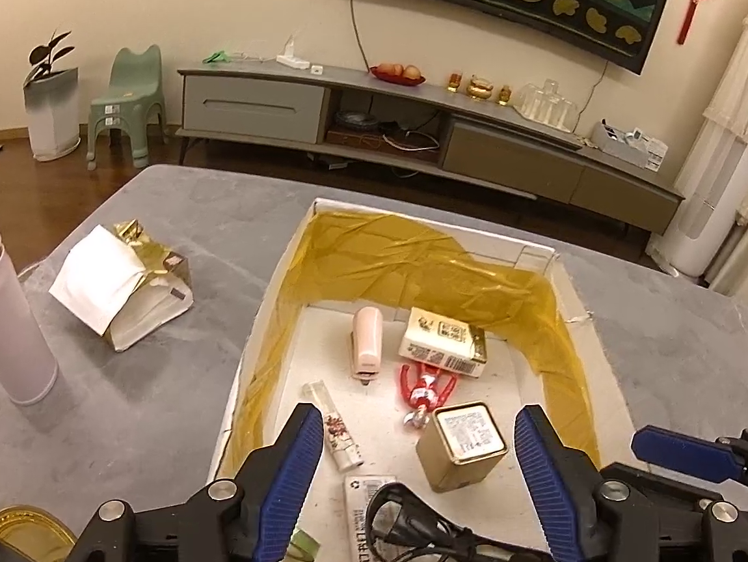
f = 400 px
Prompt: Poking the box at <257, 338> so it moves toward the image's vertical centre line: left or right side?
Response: Left

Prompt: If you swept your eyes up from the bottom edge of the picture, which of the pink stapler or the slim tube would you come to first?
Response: The slim tube

